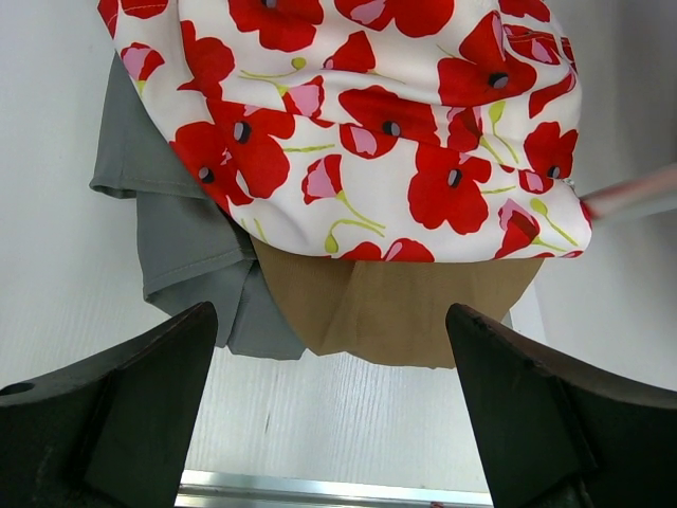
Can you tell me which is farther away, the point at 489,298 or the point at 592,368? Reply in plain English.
The point at 489,298 is farther.
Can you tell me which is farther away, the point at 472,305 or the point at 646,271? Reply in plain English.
The point at 646,271 is farther.
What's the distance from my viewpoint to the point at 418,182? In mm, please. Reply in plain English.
The point at 418,182 sits about 228 mm away.
